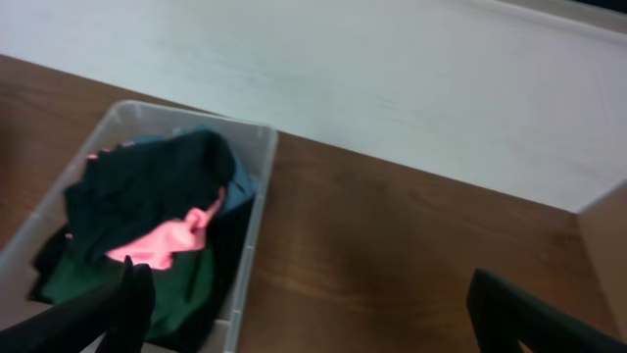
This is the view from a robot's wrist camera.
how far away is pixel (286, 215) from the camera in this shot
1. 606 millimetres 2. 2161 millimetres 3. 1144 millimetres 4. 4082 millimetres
1
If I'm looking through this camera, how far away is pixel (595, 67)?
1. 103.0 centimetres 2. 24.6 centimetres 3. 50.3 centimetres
3
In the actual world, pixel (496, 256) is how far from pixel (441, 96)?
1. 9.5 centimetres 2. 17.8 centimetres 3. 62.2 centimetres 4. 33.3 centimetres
4
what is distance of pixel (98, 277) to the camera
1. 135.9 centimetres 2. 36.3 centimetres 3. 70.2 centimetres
2
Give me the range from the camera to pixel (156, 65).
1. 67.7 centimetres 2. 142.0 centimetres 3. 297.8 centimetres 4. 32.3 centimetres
1
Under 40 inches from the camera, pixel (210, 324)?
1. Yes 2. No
1
